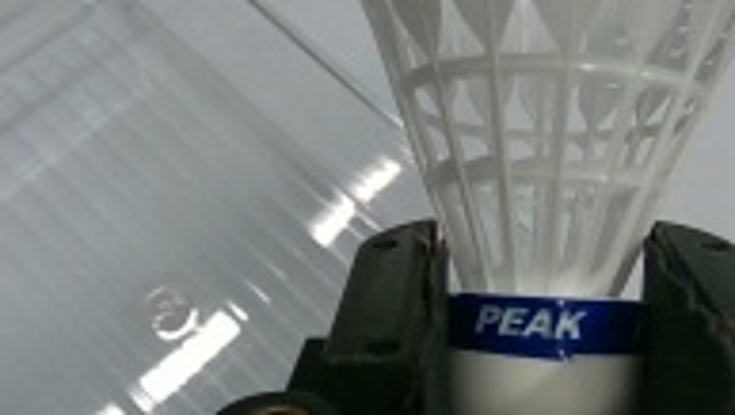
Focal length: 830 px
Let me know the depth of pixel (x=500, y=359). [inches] 3.6 inches.
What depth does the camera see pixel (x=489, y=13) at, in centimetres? 8.3 centimetres.
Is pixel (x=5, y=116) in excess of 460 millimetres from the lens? No.
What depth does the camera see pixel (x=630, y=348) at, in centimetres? 9.1 centimetres.
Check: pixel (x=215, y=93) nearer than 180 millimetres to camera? No.
